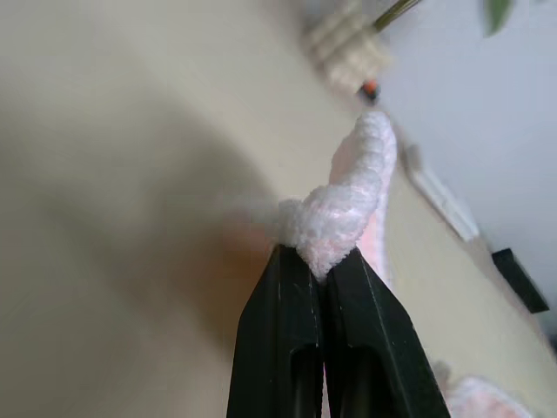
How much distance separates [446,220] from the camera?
604 millimetres

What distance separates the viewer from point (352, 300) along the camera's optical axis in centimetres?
6.4

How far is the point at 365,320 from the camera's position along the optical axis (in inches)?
2.43

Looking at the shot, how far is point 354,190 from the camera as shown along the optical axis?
3.32 inches

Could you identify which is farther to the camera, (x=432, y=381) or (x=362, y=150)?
(x=362, y=150)

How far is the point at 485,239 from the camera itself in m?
0.819

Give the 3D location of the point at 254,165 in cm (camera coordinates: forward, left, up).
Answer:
(24.3, 1.7, 3.2)

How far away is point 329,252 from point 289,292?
1.2cm

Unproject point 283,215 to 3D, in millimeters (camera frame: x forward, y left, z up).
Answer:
(81, -1, -1)

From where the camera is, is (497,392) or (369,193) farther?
(497,392)

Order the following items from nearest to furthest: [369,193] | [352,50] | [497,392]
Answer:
1. [369,193]
2. [497,392]
3. [352,50]

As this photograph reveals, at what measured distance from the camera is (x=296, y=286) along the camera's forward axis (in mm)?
65

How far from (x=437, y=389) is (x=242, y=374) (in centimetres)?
3.2

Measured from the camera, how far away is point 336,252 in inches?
2.76

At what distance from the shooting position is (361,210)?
79 mm

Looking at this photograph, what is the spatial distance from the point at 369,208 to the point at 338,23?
0.452m

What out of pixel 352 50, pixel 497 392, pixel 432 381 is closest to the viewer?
pixel 432 381

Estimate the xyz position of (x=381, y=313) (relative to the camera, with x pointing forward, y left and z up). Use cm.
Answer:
(6.3, -1.9, -1.9)

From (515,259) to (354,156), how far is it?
85.0 cm

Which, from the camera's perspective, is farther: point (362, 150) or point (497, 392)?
point (497, 392)

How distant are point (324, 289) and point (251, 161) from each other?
0.183 m

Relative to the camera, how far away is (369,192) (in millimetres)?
86
